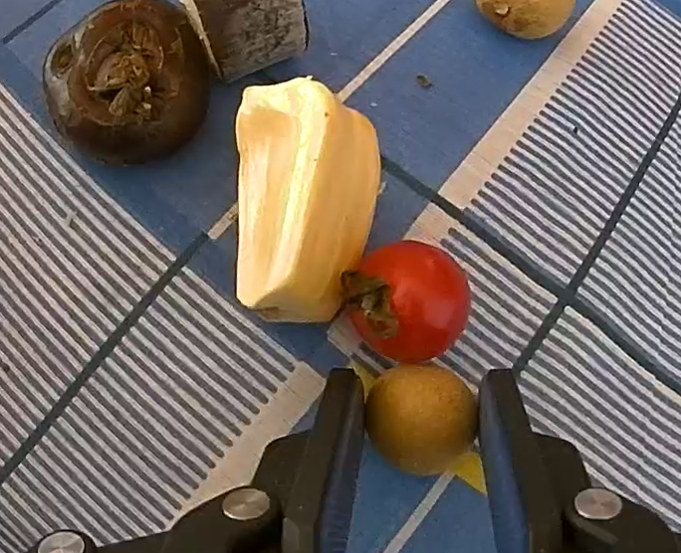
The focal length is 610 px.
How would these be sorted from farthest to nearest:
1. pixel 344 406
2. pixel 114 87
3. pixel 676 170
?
pixel 676 170
pixel 114 87
pixel 344 406

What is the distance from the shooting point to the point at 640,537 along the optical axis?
69 millimetres

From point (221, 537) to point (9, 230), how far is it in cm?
11.1

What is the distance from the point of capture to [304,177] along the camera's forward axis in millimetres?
112

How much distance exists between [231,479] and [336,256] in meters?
0.057

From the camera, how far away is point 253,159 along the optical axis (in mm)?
129

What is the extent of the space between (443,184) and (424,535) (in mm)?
85

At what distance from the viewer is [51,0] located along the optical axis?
165 mm

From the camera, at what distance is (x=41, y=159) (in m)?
0.152

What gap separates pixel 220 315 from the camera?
14.1 cm

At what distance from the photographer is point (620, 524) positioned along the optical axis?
2.83 inches

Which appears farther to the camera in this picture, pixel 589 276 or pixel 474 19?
pixel 474 19

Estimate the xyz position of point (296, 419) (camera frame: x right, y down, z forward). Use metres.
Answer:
(-0.010, 0.032, 0.135)

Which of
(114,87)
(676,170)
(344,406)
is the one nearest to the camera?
(344,406)

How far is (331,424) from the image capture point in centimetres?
10.2

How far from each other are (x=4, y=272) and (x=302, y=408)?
0.278ft

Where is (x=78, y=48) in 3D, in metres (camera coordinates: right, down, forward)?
(-0.067, -0.055, 0.136)

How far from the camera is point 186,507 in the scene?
129 millimetres

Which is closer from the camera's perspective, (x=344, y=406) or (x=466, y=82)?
(x=344, y=406)

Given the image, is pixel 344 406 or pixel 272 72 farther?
pixel 272 72

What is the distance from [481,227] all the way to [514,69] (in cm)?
5.0

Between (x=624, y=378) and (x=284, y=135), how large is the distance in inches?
3.90

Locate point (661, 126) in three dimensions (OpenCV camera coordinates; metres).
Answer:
(0.094, -0.043, 0.158)
